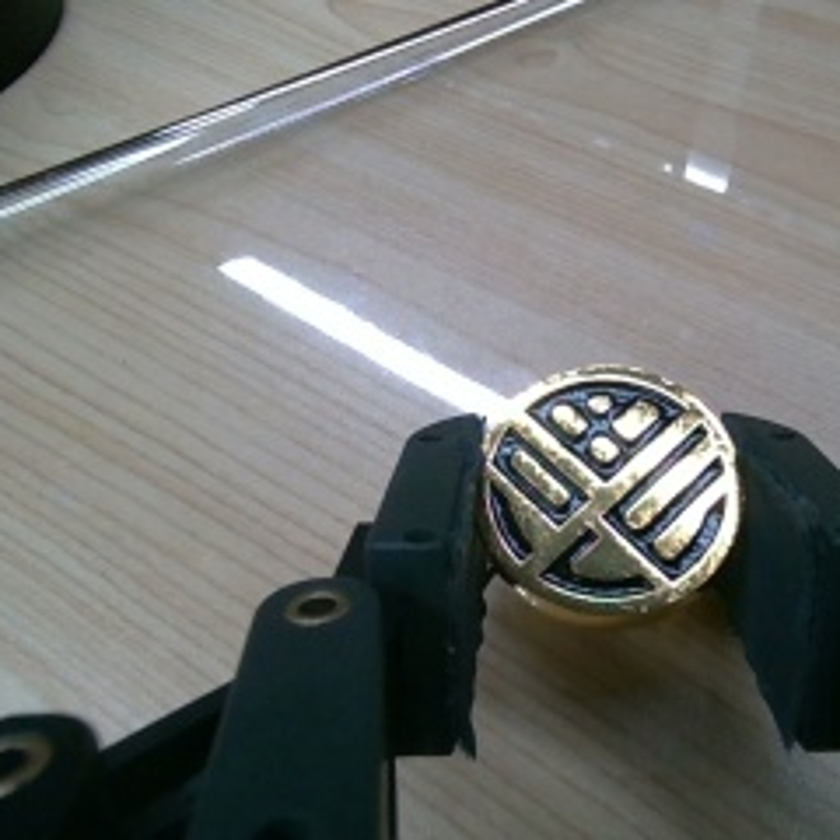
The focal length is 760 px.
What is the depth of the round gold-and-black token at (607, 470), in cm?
9.0
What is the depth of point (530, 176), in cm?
15.9
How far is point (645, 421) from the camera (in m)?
0.09
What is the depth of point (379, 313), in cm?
14.5
